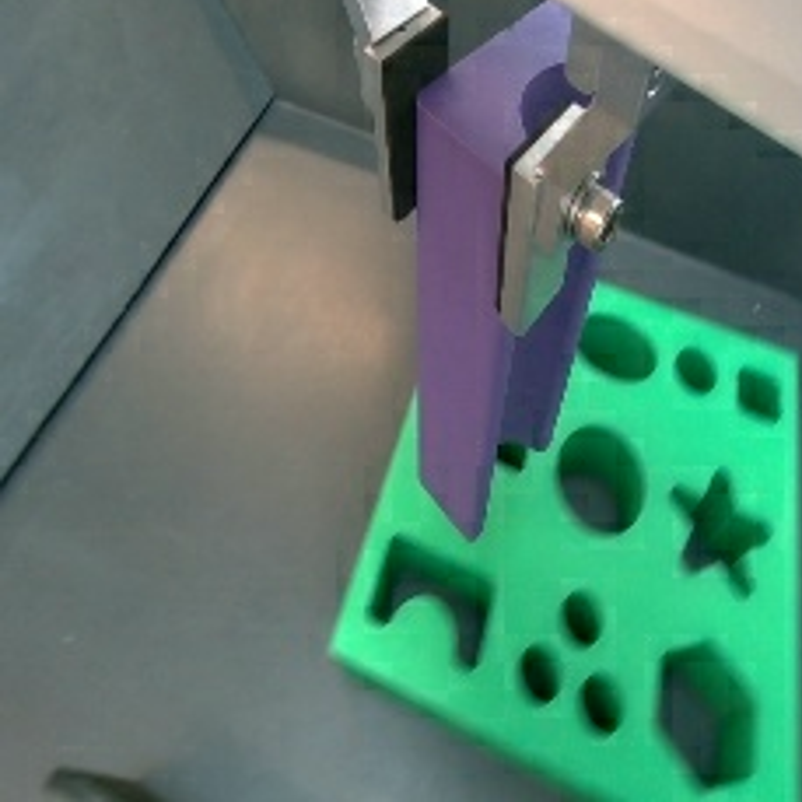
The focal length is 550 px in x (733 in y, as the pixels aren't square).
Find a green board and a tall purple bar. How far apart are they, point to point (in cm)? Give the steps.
Green board: at (621, 621), depth ~ 28.5 cm
Tall purple bar: at (485, 386), depth ~ 16.7 cm
Difference in the image plane ~ 12.8 cm
Depth difference = 28.5 - 16.7 = 11.8 cm
Total distance = sqrt(difference in the image plane**2 + depth difference**2) = sqrt(12.8**2 + 11.8**2) = 17.4 cm
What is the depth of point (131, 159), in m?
0.44
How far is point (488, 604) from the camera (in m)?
0.32
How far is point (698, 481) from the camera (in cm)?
31.8
